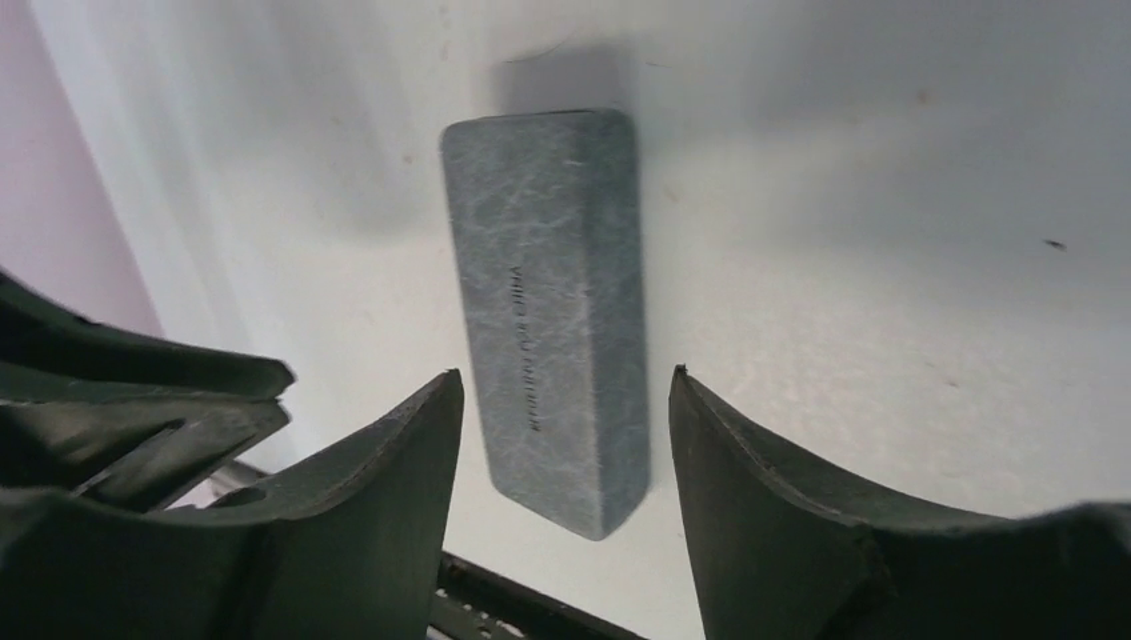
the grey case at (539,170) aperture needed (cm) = 7
